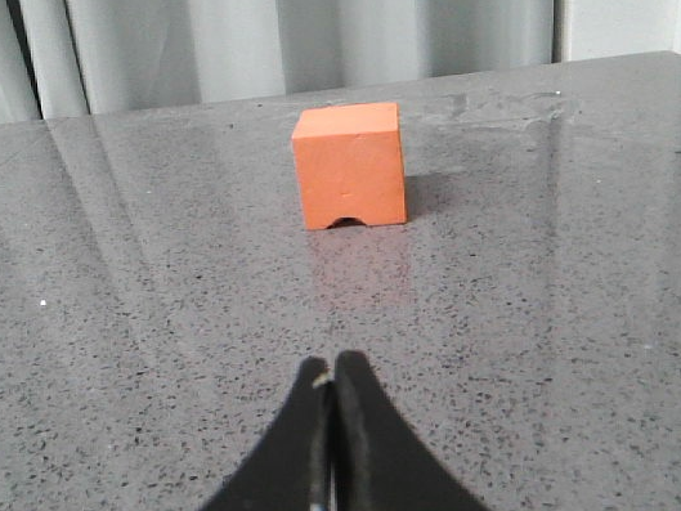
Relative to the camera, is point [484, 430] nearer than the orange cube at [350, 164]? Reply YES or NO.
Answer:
YES
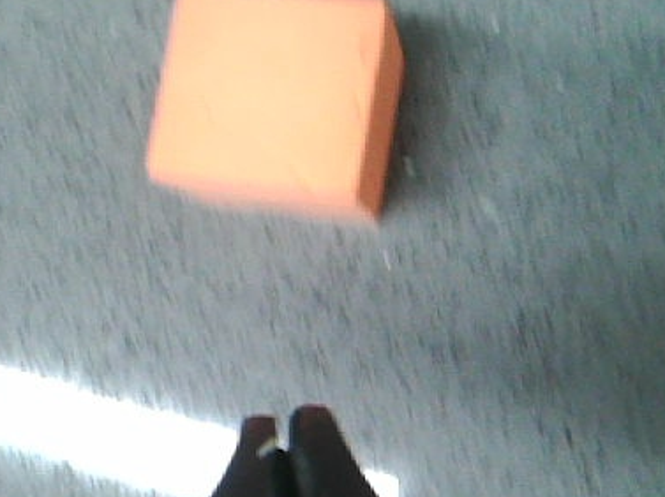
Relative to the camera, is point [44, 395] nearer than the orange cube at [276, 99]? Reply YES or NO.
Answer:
NO
